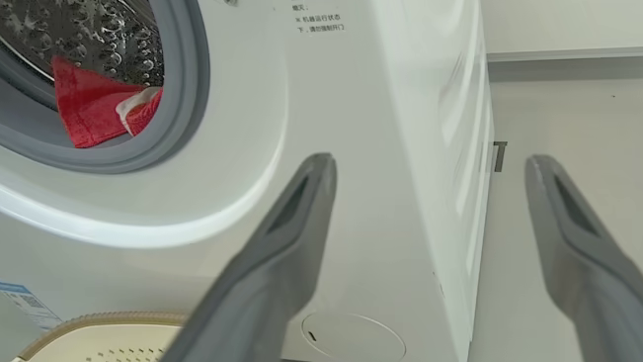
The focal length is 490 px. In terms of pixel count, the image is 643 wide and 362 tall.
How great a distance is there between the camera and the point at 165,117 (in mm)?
413

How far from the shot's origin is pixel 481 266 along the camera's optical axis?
0.656 m

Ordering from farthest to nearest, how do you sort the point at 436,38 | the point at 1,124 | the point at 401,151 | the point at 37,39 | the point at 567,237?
the point at 37,39 > the point at 1,124 > the point at 436,38 > the point at 401,151 > the point at 567,237

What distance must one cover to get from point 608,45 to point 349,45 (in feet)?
2.442

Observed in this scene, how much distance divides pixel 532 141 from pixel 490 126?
0.091m

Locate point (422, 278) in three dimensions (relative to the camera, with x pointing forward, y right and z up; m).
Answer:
(0.428, 0.088, -0.085)

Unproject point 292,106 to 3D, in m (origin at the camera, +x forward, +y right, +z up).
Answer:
(0.343, -0.019, 0.052)

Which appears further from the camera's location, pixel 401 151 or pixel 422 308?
pixel 422 308

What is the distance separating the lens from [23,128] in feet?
1.643

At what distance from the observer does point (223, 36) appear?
0.346 metres

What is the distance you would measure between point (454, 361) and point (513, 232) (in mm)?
248

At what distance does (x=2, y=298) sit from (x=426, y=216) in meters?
0.808

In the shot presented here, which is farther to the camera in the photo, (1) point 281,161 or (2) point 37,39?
(2) point 37,39

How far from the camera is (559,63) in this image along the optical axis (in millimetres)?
988

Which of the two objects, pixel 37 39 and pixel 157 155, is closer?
pixel 157 155

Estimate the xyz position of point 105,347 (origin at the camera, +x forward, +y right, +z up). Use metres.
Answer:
(0.597, -0.235, -0.182)

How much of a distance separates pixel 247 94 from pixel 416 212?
15.3cm

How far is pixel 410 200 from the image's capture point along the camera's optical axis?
36.8 centimetres

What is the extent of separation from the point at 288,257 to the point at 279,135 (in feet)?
0.956

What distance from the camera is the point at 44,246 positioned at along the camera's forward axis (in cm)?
57.8

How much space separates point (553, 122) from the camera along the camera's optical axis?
33.44 inches

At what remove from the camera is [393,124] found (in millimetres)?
326

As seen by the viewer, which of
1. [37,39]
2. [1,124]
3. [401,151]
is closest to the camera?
[401,151]
